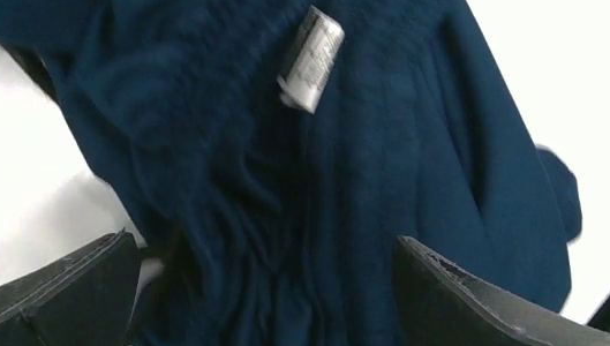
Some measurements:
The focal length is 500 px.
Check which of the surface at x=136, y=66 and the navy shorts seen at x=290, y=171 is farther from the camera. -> the navy shorts seen at x=290, y=171
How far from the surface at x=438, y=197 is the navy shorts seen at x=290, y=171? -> 6.0 centimeters
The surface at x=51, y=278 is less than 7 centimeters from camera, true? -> nope
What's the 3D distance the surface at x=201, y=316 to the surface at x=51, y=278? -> 9.4 centimeters
